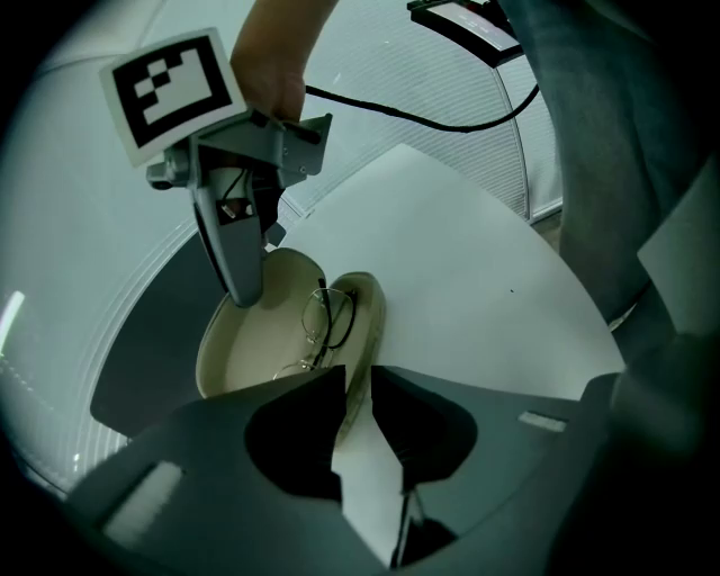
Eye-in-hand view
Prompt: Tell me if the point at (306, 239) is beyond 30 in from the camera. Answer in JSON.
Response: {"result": false}

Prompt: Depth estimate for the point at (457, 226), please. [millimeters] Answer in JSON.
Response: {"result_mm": 184}

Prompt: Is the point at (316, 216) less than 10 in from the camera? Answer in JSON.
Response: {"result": false}

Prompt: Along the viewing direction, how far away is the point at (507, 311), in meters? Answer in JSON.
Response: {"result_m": 0.106}

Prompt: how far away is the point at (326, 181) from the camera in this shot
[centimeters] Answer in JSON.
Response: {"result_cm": 76.0}

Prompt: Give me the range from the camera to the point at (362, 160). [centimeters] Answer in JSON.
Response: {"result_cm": 68.3}

